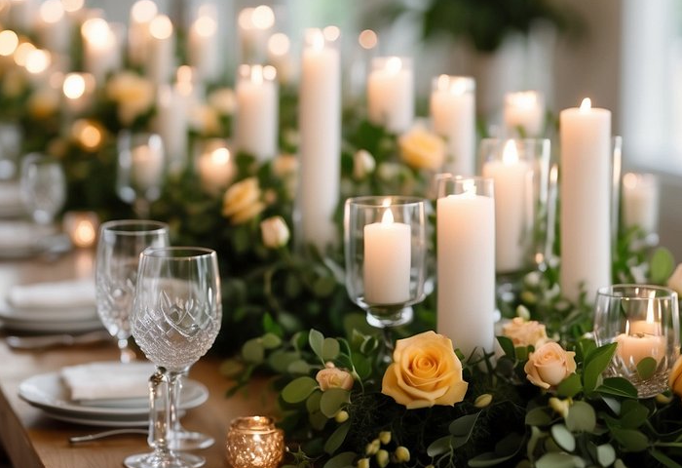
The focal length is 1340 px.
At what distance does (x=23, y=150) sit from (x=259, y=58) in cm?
73

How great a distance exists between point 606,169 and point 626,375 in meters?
0.36

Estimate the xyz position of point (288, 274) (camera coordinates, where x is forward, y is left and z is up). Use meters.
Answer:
(1.99, 0.08, -0.06)

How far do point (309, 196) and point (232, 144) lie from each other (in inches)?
29.4

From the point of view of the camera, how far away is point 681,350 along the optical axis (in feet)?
5.17

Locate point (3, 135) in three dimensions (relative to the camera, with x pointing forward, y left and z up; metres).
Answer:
(4.51, 1.14, 0.33)

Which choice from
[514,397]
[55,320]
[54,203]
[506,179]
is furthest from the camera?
[54,203]

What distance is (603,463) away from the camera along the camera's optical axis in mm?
1321

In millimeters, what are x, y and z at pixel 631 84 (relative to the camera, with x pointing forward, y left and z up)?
(5830, -1266, 651)

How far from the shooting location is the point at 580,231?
1691 millimetres

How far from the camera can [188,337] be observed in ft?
4.81

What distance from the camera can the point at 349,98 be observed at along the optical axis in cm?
340

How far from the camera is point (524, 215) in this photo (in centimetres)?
179

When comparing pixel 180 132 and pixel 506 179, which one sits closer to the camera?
pixel 506 179

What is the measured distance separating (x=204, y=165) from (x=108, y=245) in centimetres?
73

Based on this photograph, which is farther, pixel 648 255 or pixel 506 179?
pixel 648 255

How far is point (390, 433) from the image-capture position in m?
1.41

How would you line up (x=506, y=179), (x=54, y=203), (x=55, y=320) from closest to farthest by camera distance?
1. (x=506, y=179)
2. (x=55, y=320)
3. (x=54, y=203)

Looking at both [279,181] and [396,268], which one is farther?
[279,181]

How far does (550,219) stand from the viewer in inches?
70.6

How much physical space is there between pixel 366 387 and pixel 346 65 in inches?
165

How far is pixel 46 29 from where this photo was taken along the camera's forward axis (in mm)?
5023

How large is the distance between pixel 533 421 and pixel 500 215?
483mm
